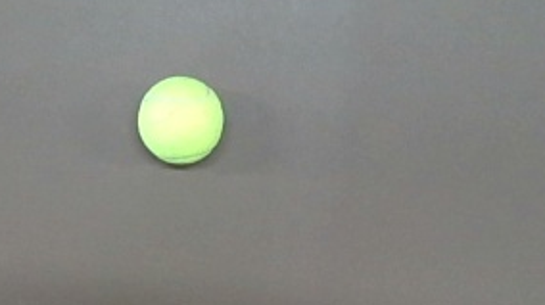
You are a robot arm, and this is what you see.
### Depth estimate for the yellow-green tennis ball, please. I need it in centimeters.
56

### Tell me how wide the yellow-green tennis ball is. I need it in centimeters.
6

